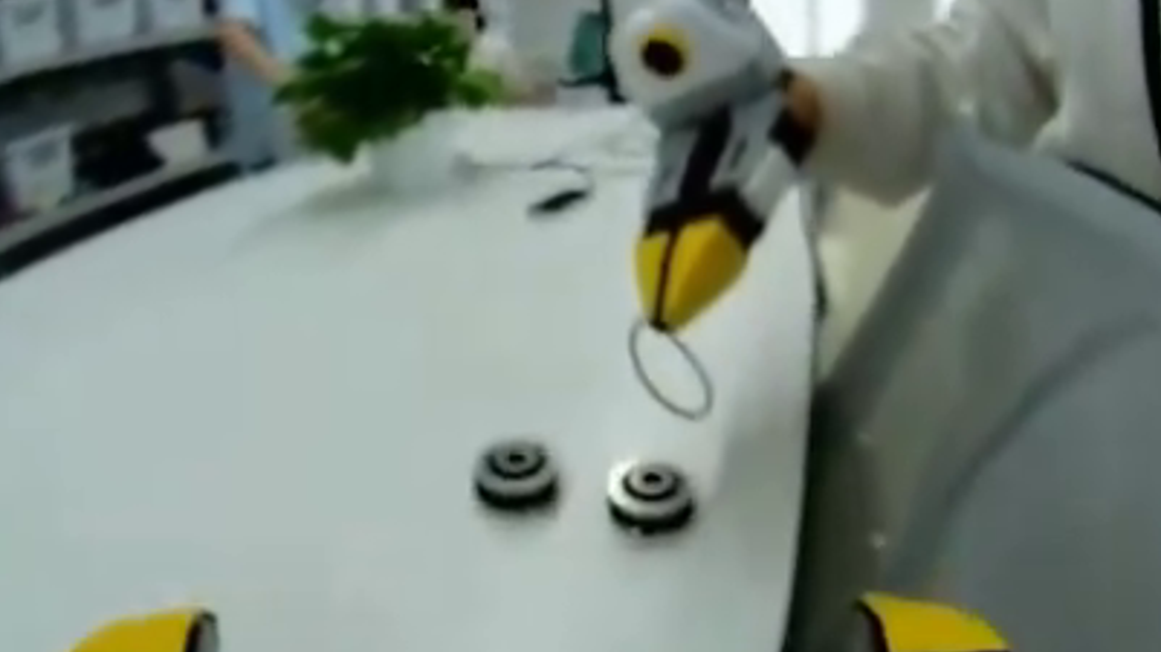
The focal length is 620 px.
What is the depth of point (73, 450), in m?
0.349
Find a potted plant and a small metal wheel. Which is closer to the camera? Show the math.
Potted plant: pixel (372, 82), depth ≈ 82.7 cm
Small metal wheel: pixel (647, 494), depth ≈ 27.2 cm
Compare the depths: 27.2 < 82.7
Closer: small metal wheel
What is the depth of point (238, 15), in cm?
151.2
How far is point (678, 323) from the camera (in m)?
0.244
